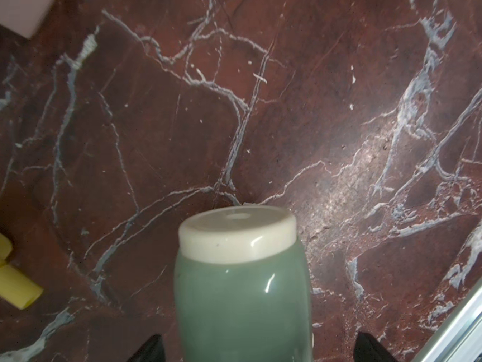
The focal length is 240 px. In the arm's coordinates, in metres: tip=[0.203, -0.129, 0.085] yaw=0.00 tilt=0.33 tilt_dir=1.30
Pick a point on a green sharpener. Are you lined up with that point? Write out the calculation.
Green sharpener: pixel (241, 309)
Where the gripper would land: (260, 342)
Error right in the image ≈ -0.008 m
Error up in the image ≈ 0.020 m
Image right, in the arm's axes = (cos(yaw), sin(yaw)) = (cos(0.00), sin(0.00)) = (1.000, 0.000)
Image up, in the arm's axes = (-sin(yaw), cos(yaw)) = (0.000, 1.000)
Move = error right × image right + error up × image up = -0.008 × (1.000, 0.000) + 0.020 × (0.000, 1.000) = (-0.008, 0.020) m
Target = tip + move = (0.203, -0.129) + (-0.008, 0.020) = (0.195, -0.109) m
Length of the move = √((-0.008)² + 0.020²) = 0.022 m
Lined up (within 0.02 m)? 0.022 ≥ 0.02, so no
